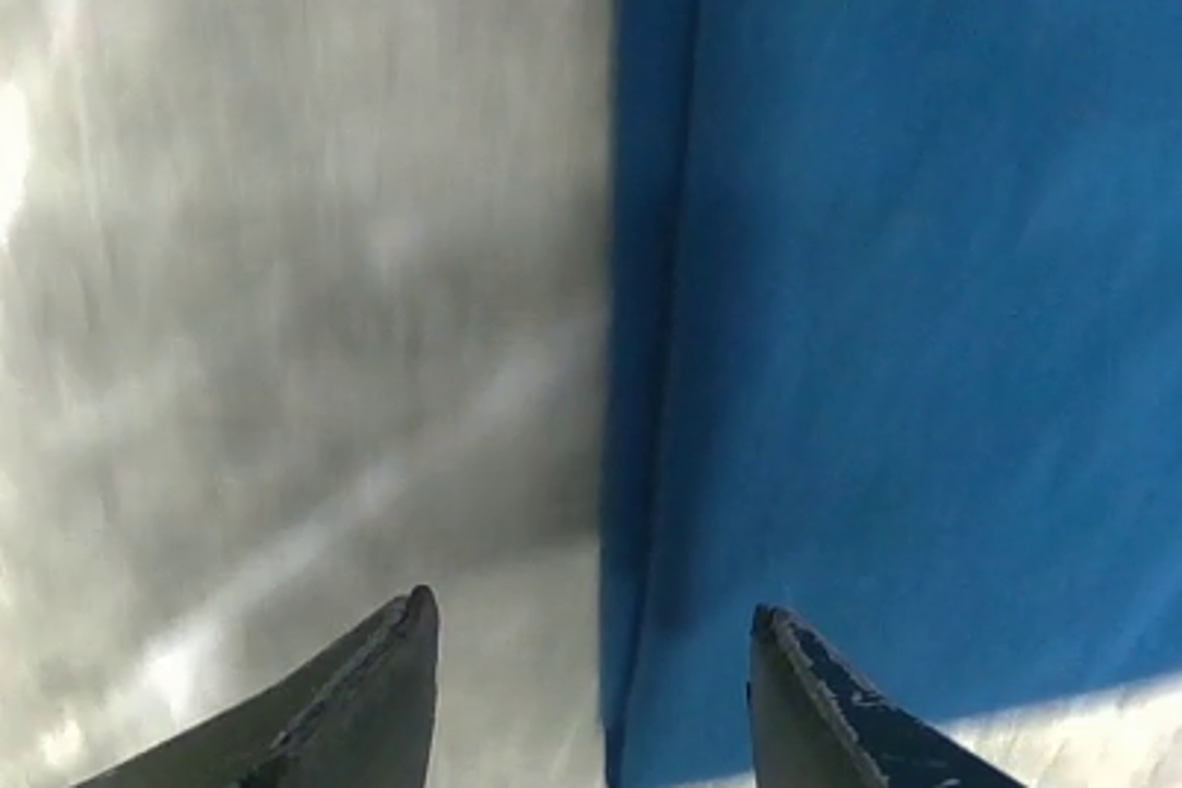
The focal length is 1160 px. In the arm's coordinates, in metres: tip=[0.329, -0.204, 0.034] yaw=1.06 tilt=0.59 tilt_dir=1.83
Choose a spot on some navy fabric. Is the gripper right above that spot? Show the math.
Navy fabric: at (1101, 136)
Going straight down, the gripper lands at: (528, 542)
Offset right in the image ≈ 0.083 m
Offset up in the image ≈ 0.054 m
Image right, in the arm's axes = (cos(yaw), sin(yaw)) = (cos(1.06), sin(1.06)) = (0.489, 0.872)
Image up, in the arm's axes = (-sin(yaw), cos(yaw)) = (-0.872, 0.489)
Move = offset right × image right + offset up × image up = 0.083 × (0.489, 0.872) + 0.054 × (-0.872, 0.489) = (-0.007, 0.099) m
Goal = tip + move = (0.329, -0.204) + (-0.007, 0.099) = (0.322, -0.105) m
Length of the move = √((-0.007)² + 0.099²) = 0.099 m
Lined up (within 0.02 m)? 0.099 ≥ 0.02, so no
